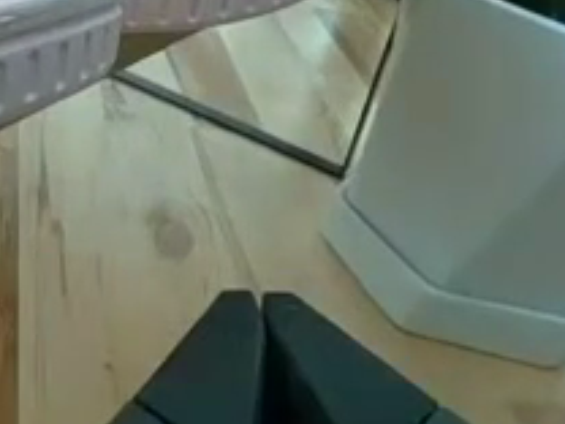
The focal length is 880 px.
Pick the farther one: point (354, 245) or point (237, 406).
point (354, 245)
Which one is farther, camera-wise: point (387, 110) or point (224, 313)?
point (387, 110)
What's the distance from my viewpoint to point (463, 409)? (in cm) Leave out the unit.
34.0
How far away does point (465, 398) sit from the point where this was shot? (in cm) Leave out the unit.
34.5
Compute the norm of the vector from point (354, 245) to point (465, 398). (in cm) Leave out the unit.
7.7
